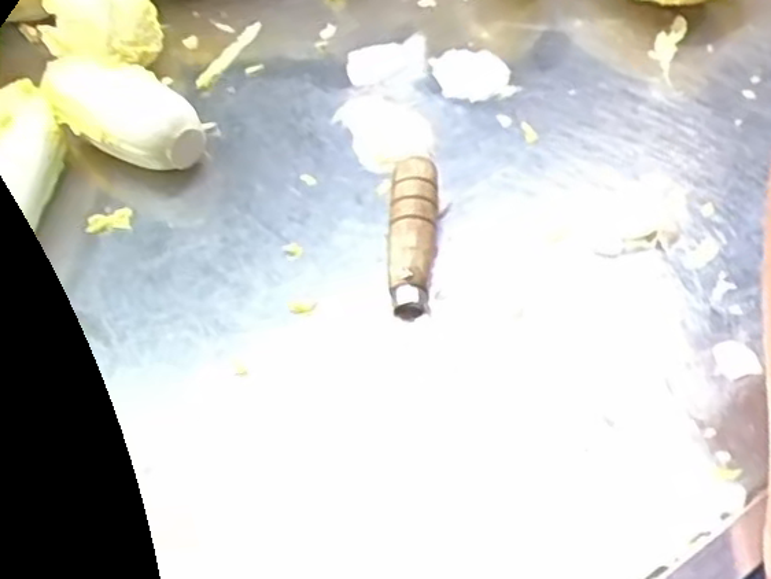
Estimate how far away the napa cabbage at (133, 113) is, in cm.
50.1
